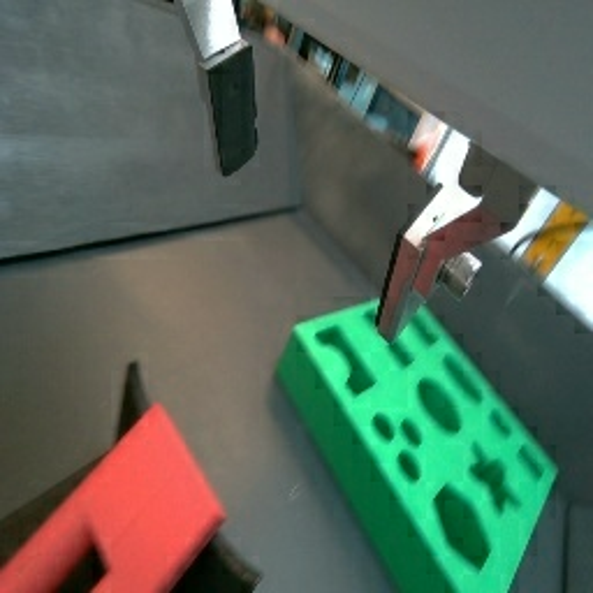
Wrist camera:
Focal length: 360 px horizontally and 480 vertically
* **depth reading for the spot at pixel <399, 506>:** 11.2 in
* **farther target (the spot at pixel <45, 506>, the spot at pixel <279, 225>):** the spot at pixel <279, 225>
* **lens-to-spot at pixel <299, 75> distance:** 24.3 in
